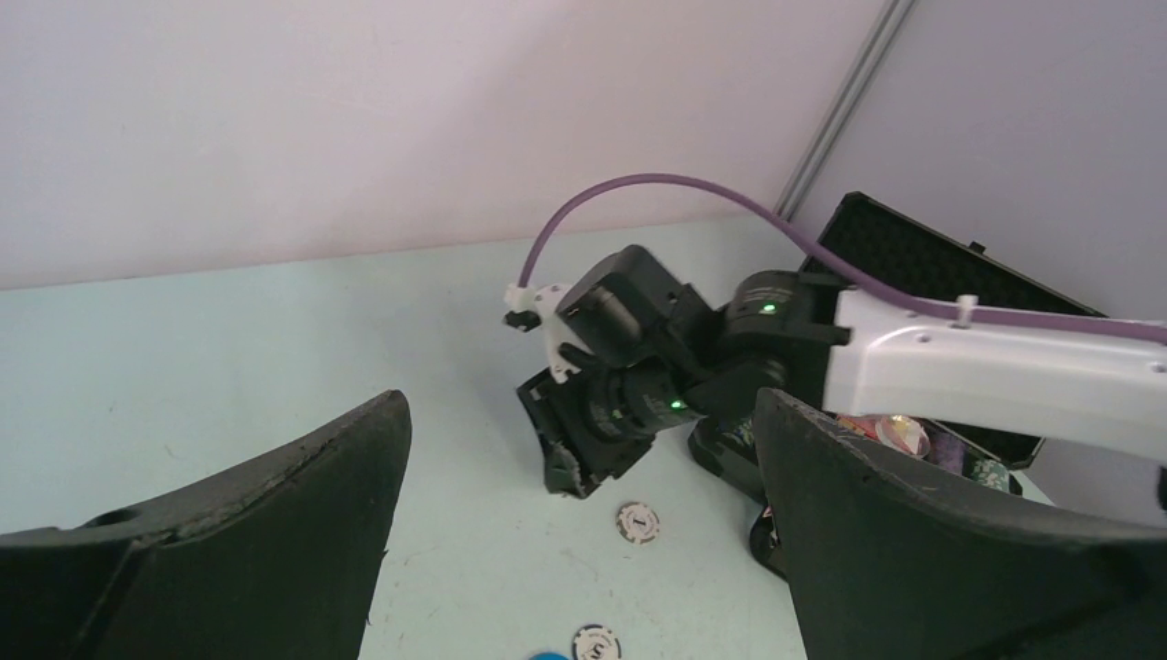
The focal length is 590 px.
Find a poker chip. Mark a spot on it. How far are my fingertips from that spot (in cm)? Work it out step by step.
Where the fingertips would meet: pixel (580, 403), depth: about 14.9 cm
Poker chip: pixel (637, 523), depth: about 56.4 cm
Ahead = object depth - fingertip depth = 56.4 - 14.9 = 41.5 cm
Right of the fingertips: about 5.0 cm
Down from the fingertips: about 16.4 cm
Distance = sqrt(ahead^2 + right^2 + down^2) = sqrt(41.5^2 + 5.0^2 + 16.4^2) = 44.9 cm
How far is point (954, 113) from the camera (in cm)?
78.9
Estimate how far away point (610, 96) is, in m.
0.729
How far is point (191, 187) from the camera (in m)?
0.590
